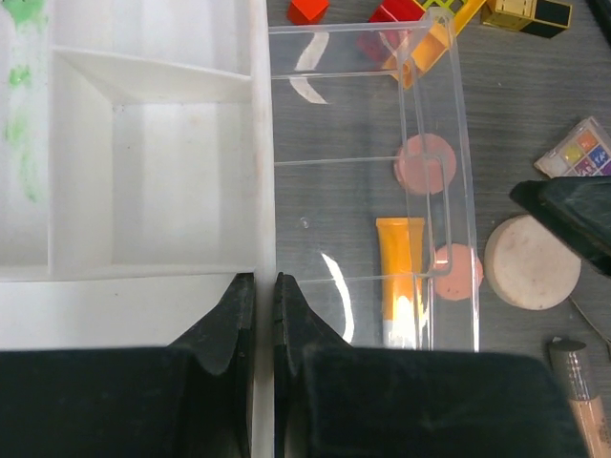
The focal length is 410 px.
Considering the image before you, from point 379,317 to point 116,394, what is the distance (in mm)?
369

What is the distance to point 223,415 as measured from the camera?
5.2 cm

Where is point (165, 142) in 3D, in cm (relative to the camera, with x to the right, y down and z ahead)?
(-7.0, -4.3, 20.1)

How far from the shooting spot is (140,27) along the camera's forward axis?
0.650ft

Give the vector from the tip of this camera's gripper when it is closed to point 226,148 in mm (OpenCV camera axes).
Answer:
(-24, -59, 54)

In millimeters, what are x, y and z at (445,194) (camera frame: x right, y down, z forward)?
(127, -32, 390)

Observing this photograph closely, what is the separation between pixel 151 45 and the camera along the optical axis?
19.9cm

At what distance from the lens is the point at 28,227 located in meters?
0.193

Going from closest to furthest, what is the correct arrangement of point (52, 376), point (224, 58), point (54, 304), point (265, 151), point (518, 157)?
point (52, 376), point (265, 151), point (54, 304), point (224, 58), point (518, 157)

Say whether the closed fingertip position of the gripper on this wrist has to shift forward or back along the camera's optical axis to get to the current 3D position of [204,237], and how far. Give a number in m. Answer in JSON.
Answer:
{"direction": "forward", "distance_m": 0.049}

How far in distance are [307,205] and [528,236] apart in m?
0.208

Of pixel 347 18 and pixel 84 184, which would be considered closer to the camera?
pixel 84 184

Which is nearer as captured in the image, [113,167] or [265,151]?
[265,151]

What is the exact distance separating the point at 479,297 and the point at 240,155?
0.978 ft

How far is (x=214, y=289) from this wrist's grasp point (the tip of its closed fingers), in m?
0.044

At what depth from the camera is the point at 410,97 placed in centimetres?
39.1

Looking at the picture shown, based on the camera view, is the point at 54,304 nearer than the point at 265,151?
No

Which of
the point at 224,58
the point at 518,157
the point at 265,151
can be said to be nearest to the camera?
the point at 265,151

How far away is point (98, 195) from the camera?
0.189m

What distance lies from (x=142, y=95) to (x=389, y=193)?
0.252m

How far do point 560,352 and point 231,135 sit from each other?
37.8cm

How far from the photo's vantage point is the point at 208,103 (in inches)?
7.97

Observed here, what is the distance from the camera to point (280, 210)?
0.369m

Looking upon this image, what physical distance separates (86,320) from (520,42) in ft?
1.467

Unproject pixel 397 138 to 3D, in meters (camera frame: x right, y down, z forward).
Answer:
(0.084, -0.083, 0.390)

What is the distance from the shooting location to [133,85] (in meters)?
0.186

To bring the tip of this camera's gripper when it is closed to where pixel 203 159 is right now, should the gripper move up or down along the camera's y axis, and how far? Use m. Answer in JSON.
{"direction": "up", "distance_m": 0.053}
